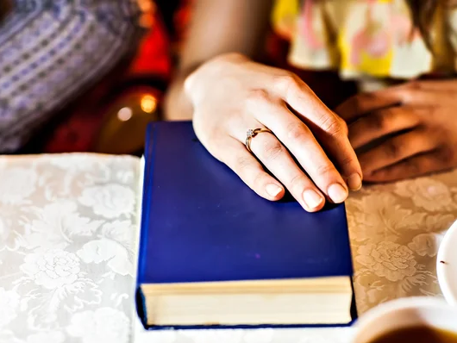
Measure how far the spot at pixel column 203, row 176 and the blue book cover @ column 224, row 223 are from each other.
A. 1.4 centimetres
B. 3.2 centimetres
C. 2.1 centimetres
D. 4.8 centimetres
D
Please verify whether the lens is less than 93 centimetres from the blue book cover @ column 224, row 223.
A. Yes
B. No
A
The spot at pixel column 234, row 115 — depth?
A. 38.6 centimetres
B. 58.3 centimetres
B
How far is it from the spot at pixel column 234, row 115 over to the spot at pixel column 418, row 145?
A. 6.6 centimetres
B. 14.3 centimetres
B
Need depth of the spot at pixel column 418, row 145 from the camera.
A. 98.4 centimetres
B. 60.2 centimetres
B
Is the spot at pixel column 203, row 176 at less than 90 centimetres from the camera?
A. Yes
B. No
A
Can you tell how far the spot at pixel column 453, row 72 is from the camera?
A. 72.6 centimetres
B. 44.1 centimetres
A
